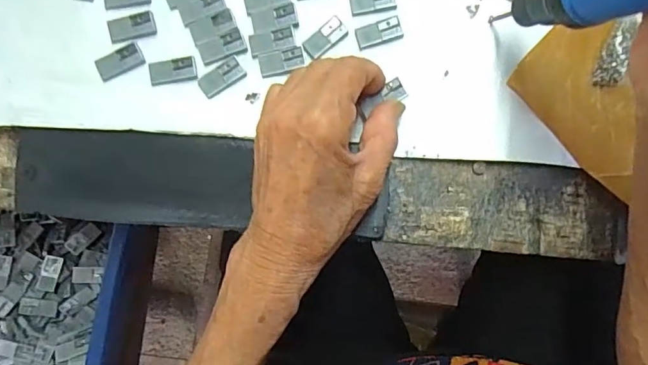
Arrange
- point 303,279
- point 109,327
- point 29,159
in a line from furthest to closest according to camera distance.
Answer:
point 109,327
point 29,159
point 303,279

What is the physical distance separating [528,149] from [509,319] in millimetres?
162

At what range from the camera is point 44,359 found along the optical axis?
377 mm

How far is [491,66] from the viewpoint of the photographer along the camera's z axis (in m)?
0.28

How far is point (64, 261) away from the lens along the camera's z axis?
1.270ft

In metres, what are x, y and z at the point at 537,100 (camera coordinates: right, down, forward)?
(0.128, -0.049, 0.281)

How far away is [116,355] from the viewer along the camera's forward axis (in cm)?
39.8

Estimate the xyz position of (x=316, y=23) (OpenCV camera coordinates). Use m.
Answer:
(-0.004, -0.096, 0.288)

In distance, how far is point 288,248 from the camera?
223 mm

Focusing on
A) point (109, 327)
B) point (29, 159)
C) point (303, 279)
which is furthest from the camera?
point (109, 327)

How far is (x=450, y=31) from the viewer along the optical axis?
287mm

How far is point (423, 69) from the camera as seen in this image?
0.28 meters

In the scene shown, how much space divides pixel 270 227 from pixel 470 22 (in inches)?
6.92

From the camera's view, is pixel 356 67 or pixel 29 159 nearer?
pixel 356 67

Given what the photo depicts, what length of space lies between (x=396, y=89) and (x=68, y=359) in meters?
0.34

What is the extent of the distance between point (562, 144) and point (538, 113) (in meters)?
0.02

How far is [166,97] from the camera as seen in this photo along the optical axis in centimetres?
27.8

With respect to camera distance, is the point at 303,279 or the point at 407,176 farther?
the point at 407,176

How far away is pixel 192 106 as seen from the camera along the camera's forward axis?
27.6cm

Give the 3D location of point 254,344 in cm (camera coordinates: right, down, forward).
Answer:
(-3.4, 8.0, 22.6)

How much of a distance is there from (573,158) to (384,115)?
12.2 centimetres

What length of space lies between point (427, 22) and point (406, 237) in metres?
0.13

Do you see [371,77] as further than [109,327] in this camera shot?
No
